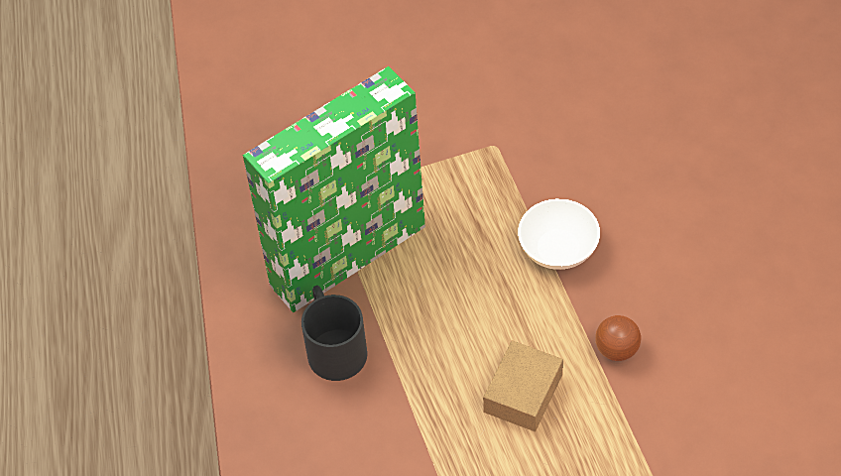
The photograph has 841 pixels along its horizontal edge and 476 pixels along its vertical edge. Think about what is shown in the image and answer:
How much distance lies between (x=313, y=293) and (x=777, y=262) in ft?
1.968

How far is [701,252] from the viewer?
93.05 inches

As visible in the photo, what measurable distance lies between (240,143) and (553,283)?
0.486 m

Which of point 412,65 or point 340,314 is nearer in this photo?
point 340,314

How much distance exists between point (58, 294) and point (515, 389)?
1.309 m

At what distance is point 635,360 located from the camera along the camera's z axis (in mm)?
2275

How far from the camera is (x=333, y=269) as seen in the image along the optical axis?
2328 mm

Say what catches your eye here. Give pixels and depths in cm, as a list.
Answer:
- bowl (558,233): 238.5 cm
- ball (618,338): 223.4 cm

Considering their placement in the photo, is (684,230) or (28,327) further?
(28,327)

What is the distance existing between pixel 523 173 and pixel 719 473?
0.508m

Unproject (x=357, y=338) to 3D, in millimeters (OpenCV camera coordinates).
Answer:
(-77, 123, 2226)

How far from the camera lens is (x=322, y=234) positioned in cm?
225.5

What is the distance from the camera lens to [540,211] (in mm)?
2379

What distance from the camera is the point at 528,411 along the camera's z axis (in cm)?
219.6

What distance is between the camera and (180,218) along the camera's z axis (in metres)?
3.353

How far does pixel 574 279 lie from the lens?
7.705 feet

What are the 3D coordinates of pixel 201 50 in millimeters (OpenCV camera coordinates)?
(-313, -269, 2600)

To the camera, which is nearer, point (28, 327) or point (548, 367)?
point (548, 367)
